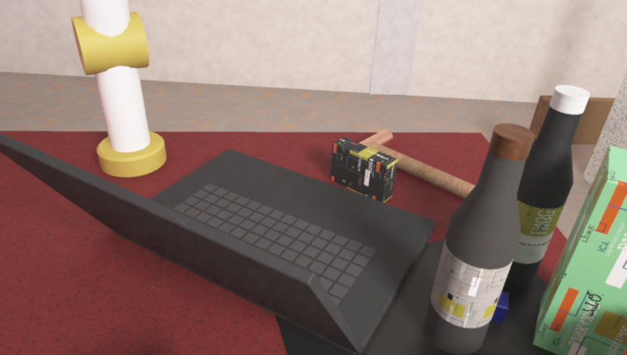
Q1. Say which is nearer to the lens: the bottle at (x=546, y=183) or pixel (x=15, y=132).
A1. The bottle at (x=546, y=183)

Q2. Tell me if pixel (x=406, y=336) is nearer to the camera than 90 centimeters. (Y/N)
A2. Y

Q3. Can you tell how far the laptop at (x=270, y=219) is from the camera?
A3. Around 60.8 centimeters

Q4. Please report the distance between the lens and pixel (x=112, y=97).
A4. Around 64.9 centimeters

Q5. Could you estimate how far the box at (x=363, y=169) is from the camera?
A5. Around 66.5 centimeters

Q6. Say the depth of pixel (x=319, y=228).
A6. Around 59.5 centimeters

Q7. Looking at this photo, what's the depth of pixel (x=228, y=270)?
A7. Around 38.0 centimeters

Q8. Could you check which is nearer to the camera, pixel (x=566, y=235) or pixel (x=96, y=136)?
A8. Pixel (x=96, y=136)

